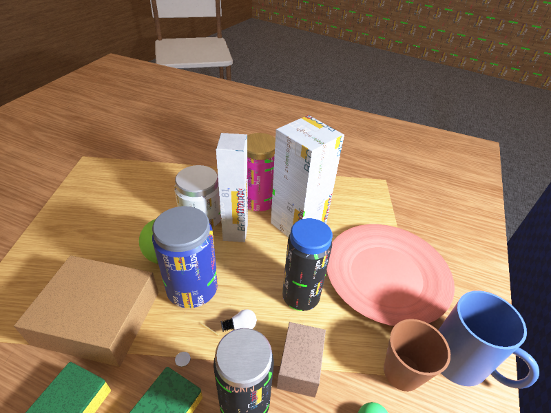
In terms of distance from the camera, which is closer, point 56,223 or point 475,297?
point 475,297

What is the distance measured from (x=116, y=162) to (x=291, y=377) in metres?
0.616

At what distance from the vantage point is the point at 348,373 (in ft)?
1.673

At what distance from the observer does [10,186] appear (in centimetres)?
75.6

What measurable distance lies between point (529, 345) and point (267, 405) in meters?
0.719

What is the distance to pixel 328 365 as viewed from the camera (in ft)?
1.690

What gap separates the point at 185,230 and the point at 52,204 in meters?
0.396

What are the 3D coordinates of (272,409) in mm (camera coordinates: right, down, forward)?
(-4, 259, 472)

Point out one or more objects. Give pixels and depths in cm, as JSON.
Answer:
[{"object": "box", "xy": [233, 185], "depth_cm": 58.3}, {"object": "bulb", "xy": [240, 321], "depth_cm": 53.0}]

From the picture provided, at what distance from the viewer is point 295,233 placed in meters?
0.490

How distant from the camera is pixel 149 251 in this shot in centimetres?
58.6

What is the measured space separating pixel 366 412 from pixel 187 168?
1.544 feet

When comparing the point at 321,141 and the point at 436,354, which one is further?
the point at 321,141

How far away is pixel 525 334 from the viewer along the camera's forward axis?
446 mm

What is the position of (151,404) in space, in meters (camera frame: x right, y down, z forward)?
(-0.149, 0.238, 0.444)

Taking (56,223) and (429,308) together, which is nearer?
(429,308)

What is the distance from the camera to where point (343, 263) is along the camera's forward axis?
0.637m

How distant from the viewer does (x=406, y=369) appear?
44.5 cm
